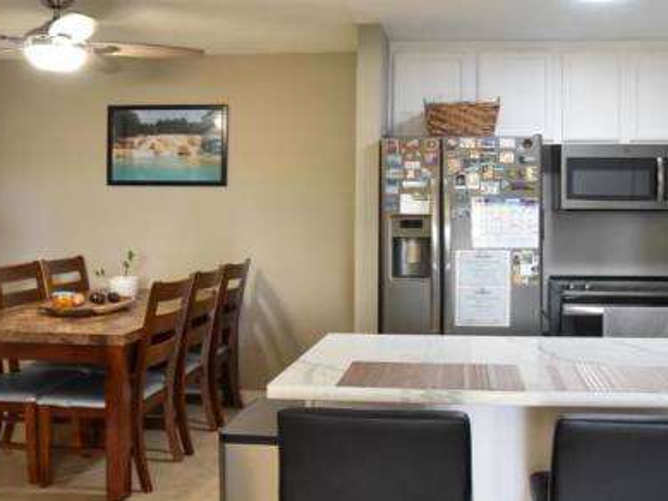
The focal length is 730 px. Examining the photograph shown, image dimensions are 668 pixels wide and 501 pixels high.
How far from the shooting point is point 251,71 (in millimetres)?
4827

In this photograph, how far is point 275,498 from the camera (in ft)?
6.97

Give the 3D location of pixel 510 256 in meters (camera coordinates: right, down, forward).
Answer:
(0.91, 0.03, 3.72)

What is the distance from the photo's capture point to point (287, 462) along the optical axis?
1701mm

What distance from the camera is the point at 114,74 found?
16.2ft

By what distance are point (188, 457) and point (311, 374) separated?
2.05 meters

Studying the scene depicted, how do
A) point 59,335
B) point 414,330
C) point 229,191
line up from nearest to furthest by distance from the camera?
1. point 59,335
2. point 414,330
3. point 229,191

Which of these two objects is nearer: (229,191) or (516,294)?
(516,294)

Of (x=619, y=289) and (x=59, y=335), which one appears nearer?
(x=59, y=335)

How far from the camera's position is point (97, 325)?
11.1 ft

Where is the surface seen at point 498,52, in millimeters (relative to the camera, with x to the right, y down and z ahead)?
(943, -1133, 4117)

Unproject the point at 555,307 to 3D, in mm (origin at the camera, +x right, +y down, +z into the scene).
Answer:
(1193, 307, 3891)

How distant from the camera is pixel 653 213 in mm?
4333

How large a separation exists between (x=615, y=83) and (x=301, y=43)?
1896 millimetres

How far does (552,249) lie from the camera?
4.46m

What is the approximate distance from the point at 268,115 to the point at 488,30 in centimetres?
158

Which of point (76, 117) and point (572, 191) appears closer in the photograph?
point (572, 191)

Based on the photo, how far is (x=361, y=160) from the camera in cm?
392

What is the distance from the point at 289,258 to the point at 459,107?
63.3 inches

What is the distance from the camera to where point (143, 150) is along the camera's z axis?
4.96 m

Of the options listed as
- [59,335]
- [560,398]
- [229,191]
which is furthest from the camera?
[229,191]

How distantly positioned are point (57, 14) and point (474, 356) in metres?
2.74

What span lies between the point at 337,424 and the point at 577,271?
3.16m
